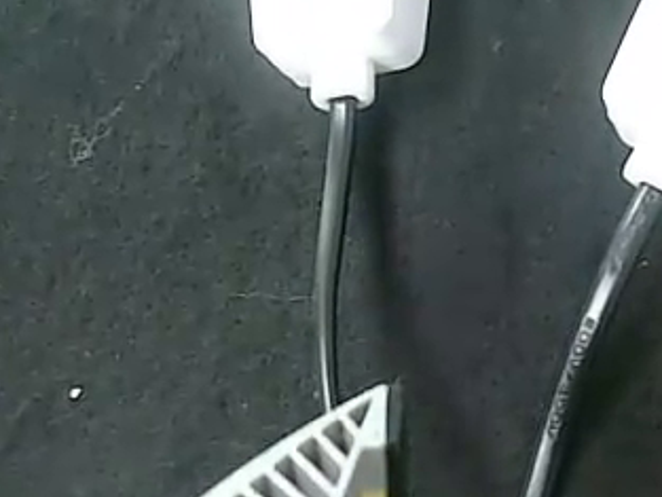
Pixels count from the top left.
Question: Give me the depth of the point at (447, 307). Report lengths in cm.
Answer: 16.3

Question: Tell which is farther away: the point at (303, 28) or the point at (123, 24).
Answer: point at (123, 24)

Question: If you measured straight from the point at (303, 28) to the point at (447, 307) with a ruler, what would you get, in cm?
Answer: 5.4

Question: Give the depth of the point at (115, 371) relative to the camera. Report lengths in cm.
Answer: 18.7

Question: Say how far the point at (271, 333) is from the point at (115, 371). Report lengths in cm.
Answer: 3.3

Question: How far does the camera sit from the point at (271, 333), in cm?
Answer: 17.5

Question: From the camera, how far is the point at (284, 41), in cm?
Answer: 17.1

